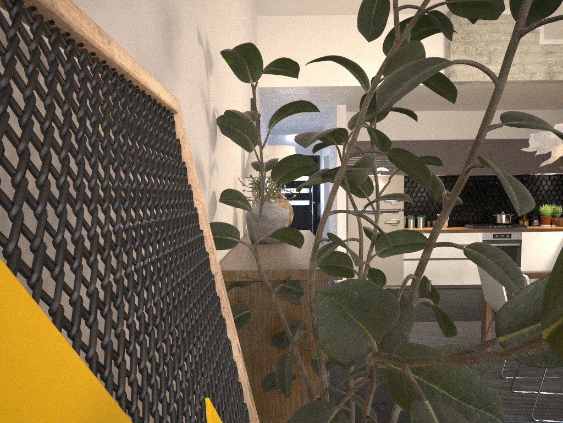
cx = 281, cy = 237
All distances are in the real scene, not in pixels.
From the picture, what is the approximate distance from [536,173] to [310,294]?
747cm

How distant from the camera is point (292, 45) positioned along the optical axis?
19.0 feet

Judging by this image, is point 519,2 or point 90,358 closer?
point 90,358

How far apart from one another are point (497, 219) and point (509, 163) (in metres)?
0.87

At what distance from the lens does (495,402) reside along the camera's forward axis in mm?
655

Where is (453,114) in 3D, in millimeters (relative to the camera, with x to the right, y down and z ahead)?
(2734, -1955, 7722)

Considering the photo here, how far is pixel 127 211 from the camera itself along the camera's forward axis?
48cm

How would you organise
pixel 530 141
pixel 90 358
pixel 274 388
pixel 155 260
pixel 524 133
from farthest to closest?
1. pixel 524 133
2. pixel 530 141
3. pixel 274 388
4. pixel 155 260
5. pixel 90 358

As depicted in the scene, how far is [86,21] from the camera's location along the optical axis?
45 centimetres

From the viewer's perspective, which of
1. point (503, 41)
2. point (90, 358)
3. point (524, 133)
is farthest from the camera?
point (524, 133)

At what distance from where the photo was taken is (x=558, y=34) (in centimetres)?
542

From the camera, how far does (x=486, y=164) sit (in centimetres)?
79

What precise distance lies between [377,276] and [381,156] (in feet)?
20.2

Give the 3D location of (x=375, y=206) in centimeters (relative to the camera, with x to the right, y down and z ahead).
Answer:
(137, -46, 713)

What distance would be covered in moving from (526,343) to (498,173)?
0.31 metres

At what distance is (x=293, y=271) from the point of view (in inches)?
67.1

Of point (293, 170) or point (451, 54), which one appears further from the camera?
point (451, 54)

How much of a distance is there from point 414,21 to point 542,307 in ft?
3.11

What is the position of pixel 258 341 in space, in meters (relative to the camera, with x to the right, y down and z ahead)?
(-0.08, 0.37, 1.77)

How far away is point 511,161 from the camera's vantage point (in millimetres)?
7434

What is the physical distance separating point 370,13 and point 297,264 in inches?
34.9

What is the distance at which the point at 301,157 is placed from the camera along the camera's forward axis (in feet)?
5.63
